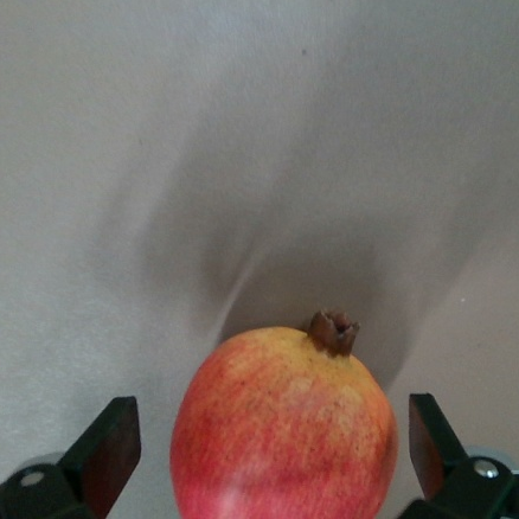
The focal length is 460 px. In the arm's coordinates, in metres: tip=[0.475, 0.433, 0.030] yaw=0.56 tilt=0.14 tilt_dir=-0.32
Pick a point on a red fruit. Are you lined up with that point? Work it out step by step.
Red fruit: at (284, 430)
Where the gripper would land: (274, 403)
Error right in the image ≈ 0.002 m
Error up in the image ≈ 0.008 m, after correcting for the viewing angle (in raw pixels, the point is below the landing spot)
Image right, in the arm's axes = (cos(yaw), sin(yaw)) = (cos(0.56), sin(0.56)) = (0.847, 0.531)
Image up, in the arm's axes = (-sin(yaw), cos(yaw)) = (-0.531, 0.847)
Move = error right × image right + error up × image up = 0.002 × (0.847, 0.531) + 0.008 × (-0.531, 0.847) = (-0.003, 0.008) m
Target = tip + move = (0.475, 0.433) + (-0.003, 0.008) = (0.472, 0.441) m
Length of the move = √((-0.003)² + 0.008²) = 0.009 m
Lined up (within 0.02 m)? 0.009 < 0.02, so yes
